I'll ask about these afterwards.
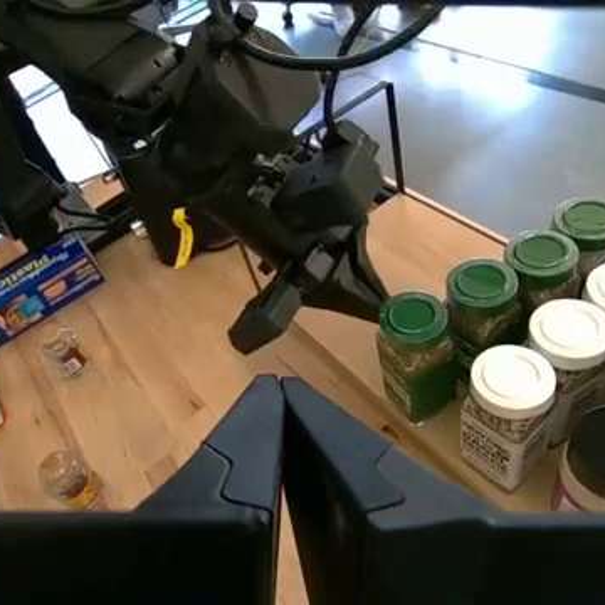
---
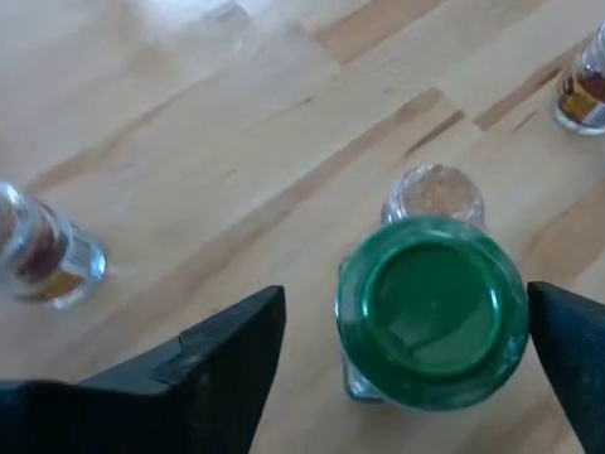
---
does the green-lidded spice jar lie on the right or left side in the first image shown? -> right
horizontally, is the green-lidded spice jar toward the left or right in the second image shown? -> right
